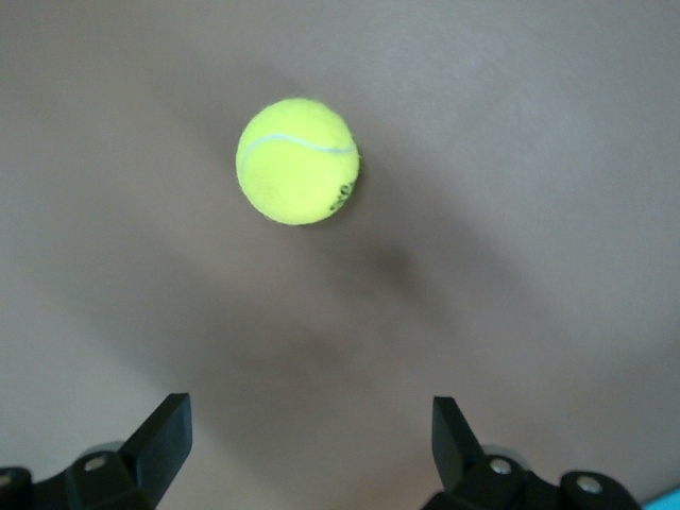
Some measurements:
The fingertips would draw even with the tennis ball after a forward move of 4.8 cm.
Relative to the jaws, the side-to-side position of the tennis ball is 1.1 cm left.
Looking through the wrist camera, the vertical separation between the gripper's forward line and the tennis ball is 10.5 cm up.
